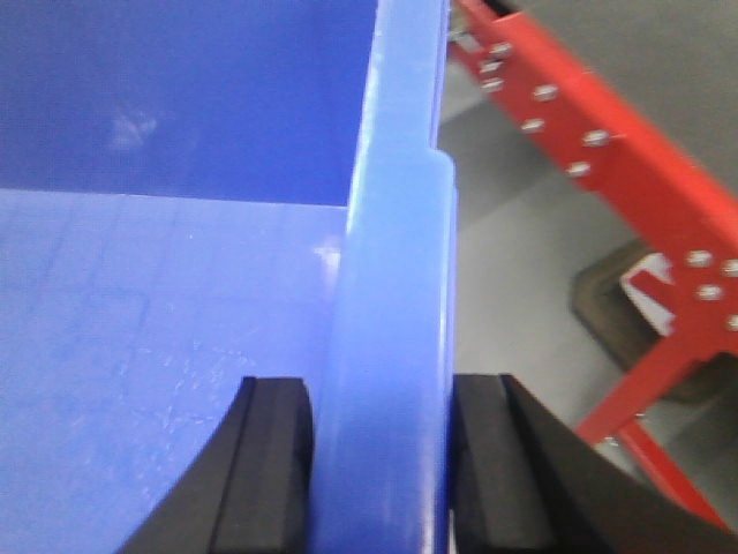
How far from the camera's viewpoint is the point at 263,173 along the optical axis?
11.19 inches

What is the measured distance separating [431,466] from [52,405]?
0.246m

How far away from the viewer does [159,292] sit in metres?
0.294

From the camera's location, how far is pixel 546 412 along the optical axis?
0.093 meters

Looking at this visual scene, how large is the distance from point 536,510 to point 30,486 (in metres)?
0.268

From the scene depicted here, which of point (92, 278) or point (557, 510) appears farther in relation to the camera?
point (92, 278)

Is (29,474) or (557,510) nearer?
(557,510)

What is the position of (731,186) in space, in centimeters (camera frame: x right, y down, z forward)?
(41.1, -8.0, 64.8)

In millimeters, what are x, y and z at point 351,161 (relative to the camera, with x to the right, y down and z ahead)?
(-8, -49, 289)

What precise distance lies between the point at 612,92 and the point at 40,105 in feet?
1.803

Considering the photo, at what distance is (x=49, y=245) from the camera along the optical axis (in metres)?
0.318

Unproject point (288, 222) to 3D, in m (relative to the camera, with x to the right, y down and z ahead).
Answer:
(-0.045, -0.020, 0.321)

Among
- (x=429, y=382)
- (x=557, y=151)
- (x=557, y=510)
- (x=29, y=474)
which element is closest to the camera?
(x=557, y=510)

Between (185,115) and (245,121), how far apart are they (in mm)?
26

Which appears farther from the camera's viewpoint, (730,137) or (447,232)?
(730,137)

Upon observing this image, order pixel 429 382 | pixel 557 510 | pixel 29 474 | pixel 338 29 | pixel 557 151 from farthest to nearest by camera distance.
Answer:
pixel 557 151, pixel 29 474, pixel 338 29, pixel 429 382, pixel 557 510

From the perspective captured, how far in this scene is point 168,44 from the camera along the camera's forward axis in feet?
0.753

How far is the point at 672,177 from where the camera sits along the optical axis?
1.743ft

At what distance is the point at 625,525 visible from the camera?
63mm

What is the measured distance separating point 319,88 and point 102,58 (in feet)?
0.295

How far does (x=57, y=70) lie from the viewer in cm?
24.6

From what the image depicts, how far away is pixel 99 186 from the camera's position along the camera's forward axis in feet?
1.066

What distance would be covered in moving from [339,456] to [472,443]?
0.021 m
